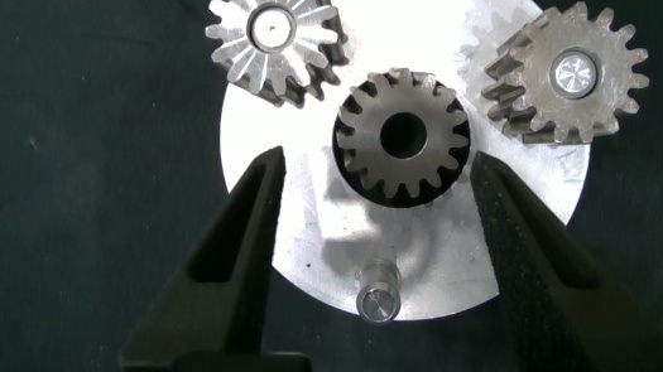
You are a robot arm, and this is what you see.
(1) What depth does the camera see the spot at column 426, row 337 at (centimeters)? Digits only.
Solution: 16.4
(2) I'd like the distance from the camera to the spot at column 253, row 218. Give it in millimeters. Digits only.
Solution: 93
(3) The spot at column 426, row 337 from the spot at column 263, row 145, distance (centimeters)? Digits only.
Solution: 9.9
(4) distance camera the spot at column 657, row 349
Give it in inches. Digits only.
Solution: 2.6
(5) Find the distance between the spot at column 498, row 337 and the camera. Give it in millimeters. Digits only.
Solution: 161
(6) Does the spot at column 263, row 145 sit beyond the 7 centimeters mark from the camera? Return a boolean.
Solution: True
